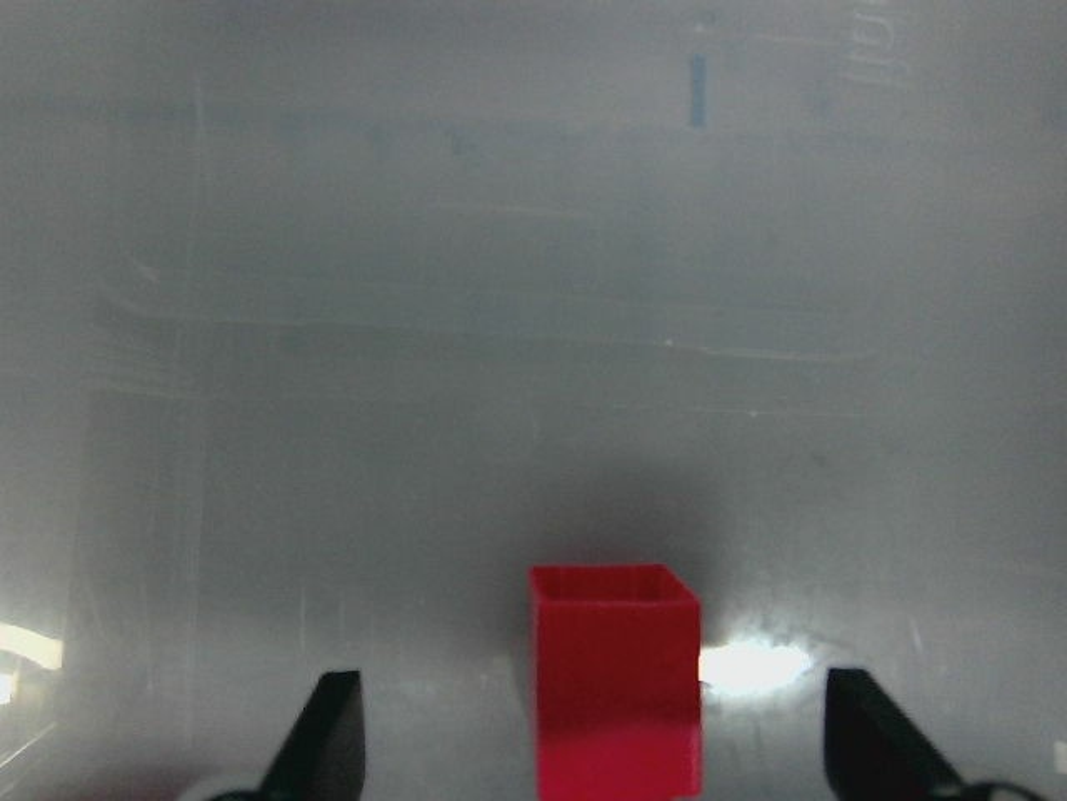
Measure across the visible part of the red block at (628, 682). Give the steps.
True span ≈ 3.0 cm
Opposite edges: (536, 684), (697, 681)
Span in the image = √((697 − 536)² + (684 − 681)²) = 161 px
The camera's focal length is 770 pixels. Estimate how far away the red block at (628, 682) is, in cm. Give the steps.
Depth = focal length × true span ÷ span in the image = 770 × 3.0 ÷ 161 = 14.3 cm
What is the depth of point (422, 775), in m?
0.182
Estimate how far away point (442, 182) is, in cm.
18.2
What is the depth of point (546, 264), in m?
0.184
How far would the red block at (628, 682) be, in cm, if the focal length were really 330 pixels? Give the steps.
Depth = focal length × true span ÷ span in the image = 330 × 3.0 ÷ 161 = 6.1 cm
